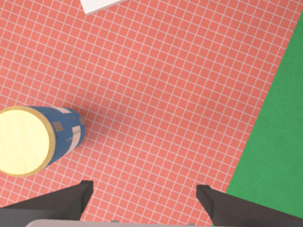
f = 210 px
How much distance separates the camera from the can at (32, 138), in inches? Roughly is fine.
7 inches

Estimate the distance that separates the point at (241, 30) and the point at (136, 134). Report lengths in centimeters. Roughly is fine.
21 centimeters

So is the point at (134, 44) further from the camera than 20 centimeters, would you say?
yes

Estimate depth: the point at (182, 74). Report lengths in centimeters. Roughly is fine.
31 centimeters

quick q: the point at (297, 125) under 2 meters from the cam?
yes

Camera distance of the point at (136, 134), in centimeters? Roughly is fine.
30 centimeters

